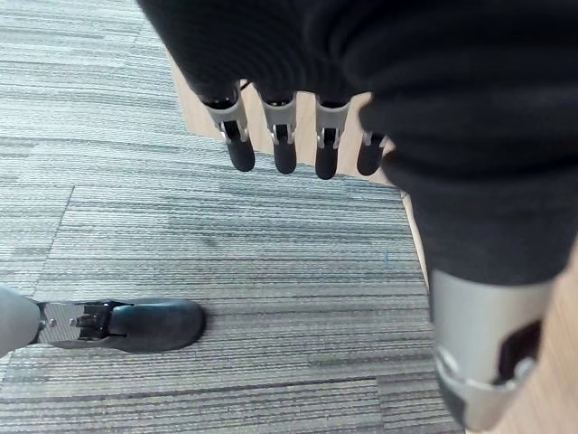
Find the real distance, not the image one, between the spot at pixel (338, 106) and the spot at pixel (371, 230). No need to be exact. 37 centimetres
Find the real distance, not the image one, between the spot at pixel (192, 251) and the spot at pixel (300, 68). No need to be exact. 38 centimetres
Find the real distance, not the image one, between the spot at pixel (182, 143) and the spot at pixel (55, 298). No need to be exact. 31 centimetres
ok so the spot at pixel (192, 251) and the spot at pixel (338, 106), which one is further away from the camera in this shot The spot at pixel (192, 251)
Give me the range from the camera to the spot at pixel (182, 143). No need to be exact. 52 centimetres
